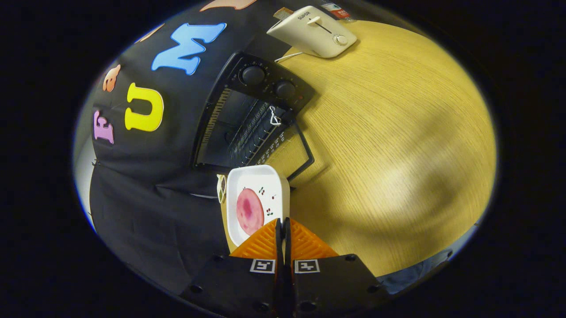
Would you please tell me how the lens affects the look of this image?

The wide fisheye lens curves the scene into a rounded view with black around its edges.

Do you think the spot at [282, 69] or the wooden table @ [398, 145] is closer to the camera?

wooden table @ [398, 145]

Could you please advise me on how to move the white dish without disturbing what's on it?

Grip it gently by its rim and keep it level so the pink item doesn't slide off.

I want to know how far the spot at [193, 201] is from the camera. I need it in centimetres. Leave out the unit.

81.5

Report the depth value at the spot at [195, 124]. I need it in centimetres. Leave out the unit.

62.5

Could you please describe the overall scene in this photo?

A gripper with orange ribbed fingers is at the bottom of a fisheye view, near a white dish with something round and pink on it. Beyond it, a black toaster oven with its door open and a white toaster sit on a light wood-grain surface. Colourful letters are set against dark cloth on the left.

Along the viewing direction, how far away is the spot at [226, 155], in centimetres? Leave out the unit.

39.2

